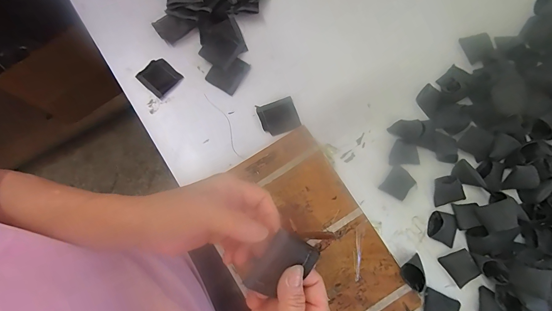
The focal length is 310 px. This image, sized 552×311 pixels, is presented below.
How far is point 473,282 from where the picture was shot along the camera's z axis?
404mm

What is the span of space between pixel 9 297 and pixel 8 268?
20 millimetres

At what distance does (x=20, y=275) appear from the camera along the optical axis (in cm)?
21.3

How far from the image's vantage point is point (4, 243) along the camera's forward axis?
21.6cm

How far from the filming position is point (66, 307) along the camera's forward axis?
0.741 feet

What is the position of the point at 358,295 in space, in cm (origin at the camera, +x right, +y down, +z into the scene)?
(10.3, 17.5, 38.9)

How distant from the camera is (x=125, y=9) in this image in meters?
0.501

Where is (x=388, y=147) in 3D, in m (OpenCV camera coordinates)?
(0.160, -0.011, 0.439)

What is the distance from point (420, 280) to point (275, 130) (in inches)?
10.43

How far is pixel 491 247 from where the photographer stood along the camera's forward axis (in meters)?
0.398

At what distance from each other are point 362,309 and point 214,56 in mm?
401

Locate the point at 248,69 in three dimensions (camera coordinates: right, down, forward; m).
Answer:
(-0.041, -0.129, 0.466)

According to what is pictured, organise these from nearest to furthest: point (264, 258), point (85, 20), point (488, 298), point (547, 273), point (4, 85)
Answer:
1. point (264, 258)
2. point (547, 273)
3. point (488, 298)
4. point (85, 20)
5. point (4, 85)

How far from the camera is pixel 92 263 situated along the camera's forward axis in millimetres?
277

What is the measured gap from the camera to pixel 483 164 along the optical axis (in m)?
0.423

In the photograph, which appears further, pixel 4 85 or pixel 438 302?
pixel 4 85

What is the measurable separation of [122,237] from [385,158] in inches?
13.40

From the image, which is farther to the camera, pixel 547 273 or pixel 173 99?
pixel 173 99

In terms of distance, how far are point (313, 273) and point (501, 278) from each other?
264 millimetres

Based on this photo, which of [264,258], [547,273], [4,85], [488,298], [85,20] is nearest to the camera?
[264,258]

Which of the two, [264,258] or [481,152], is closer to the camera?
[264,258]

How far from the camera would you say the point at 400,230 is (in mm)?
418

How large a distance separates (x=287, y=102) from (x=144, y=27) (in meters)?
0.253
